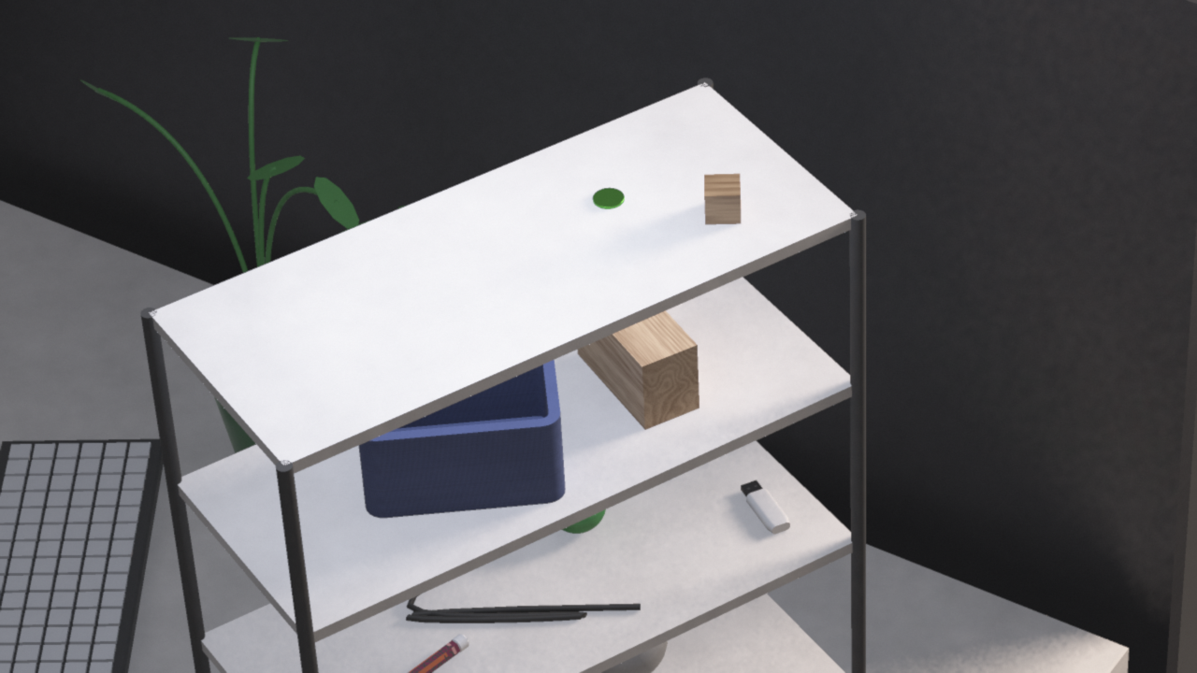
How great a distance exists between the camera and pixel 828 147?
2.87 meters

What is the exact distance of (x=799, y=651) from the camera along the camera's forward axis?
8.932 ft

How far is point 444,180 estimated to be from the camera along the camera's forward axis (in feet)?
10.27

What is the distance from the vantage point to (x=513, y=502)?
2.44m

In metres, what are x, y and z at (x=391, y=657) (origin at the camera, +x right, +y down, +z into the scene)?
(-0.133, 0.207, 2.541)

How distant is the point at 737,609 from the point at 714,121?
40.9 centimetres

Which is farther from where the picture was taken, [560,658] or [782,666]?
[782,666]

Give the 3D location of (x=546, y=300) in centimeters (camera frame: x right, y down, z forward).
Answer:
(-3.1, -2.2, 238.3)

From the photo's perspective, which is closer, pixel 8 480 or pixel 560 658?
pixel 560 658

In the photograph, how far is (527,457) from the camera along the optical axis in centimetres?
241.9

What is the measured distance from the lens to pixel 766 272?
2.98 metres

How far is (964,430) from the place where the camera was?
295.7 centimetres

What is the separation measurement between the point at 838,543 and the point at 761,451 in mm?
106

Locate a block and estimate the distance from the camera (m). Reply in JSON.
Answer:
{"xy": [722, 198], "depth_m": 2.419}

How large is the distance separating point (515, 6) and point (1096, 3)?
1.677ft

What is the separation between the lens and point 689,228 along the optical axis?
2.43m

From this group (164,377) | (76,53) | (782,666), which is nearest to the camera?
(164,377)

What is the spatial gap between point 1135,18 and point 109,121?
104.0 cm
